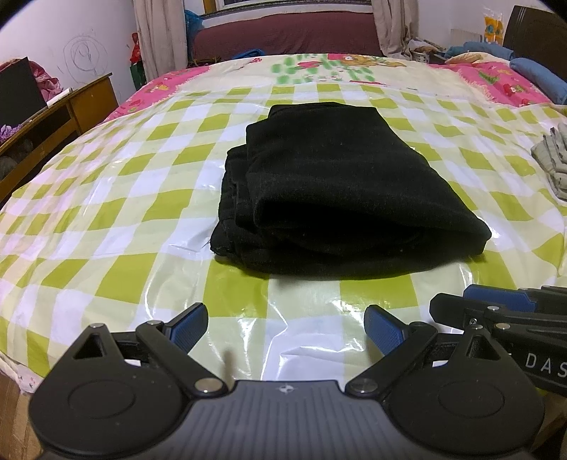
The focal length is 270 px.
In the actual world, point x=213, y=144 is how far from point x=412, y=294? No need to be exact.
35cm
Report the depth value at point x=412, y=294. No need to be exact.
18cm
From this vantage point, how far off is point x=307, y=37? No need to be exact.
157cm
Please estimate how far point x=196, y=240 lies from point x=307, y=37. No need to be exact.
210cm
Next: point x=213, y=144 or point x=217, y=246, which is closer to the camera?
point x=217, y=246
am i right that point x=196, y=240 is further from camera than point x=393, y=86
no
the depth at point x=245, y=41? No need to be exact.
162cm
